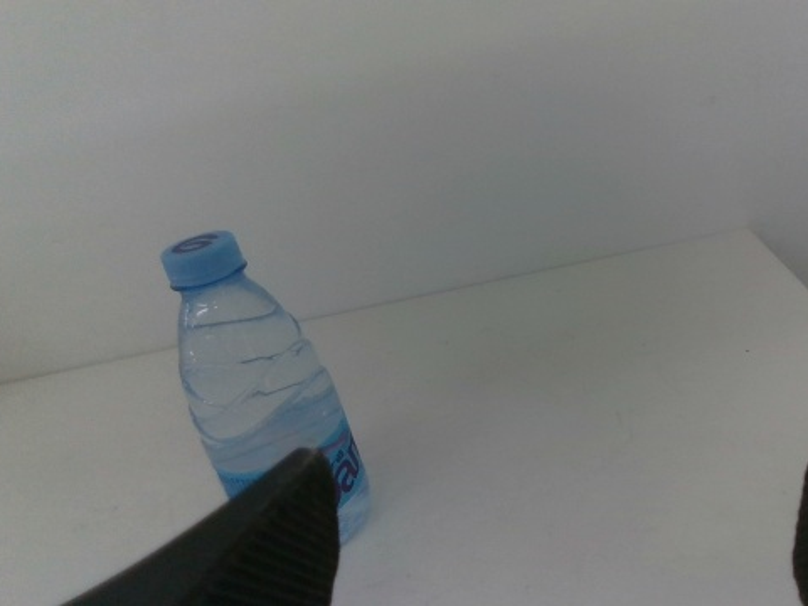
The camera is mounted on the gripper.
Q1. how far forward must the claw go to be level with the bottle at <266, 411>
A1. Approx. 20.1 cm.

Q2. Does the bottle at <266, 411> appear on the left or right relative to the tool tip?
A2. Hmm, left.

